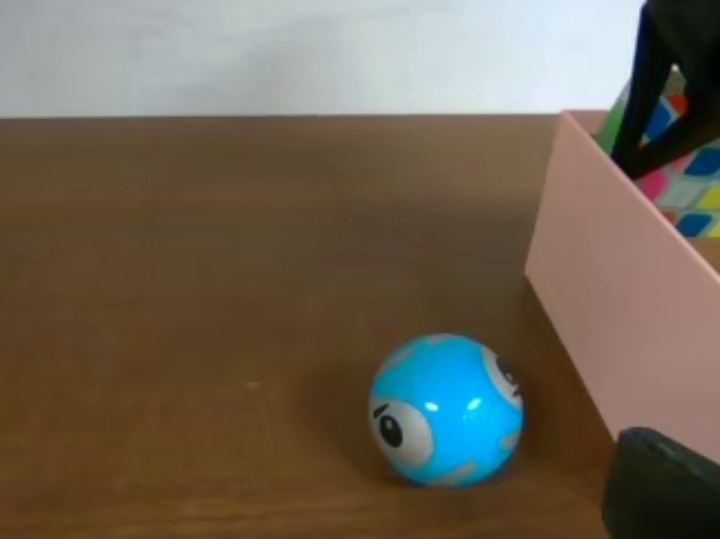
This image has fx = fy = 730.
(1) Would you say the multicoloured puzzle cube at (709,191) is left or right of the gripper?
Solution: right
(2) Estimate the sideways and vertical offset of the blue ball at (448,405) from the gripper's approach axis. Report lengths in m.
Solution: right: 0.066 m / down: 0.107 m
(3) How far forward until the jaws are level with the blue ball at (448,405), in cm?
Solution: about 13.6 cm
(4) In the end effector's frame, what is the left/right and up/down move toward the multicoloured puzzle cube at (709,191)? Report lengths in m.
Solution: right: 0.203 m / down: 0.064 m
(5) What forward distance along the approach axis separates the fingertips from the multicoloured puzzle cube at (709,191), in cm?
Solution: about 23.2 cm
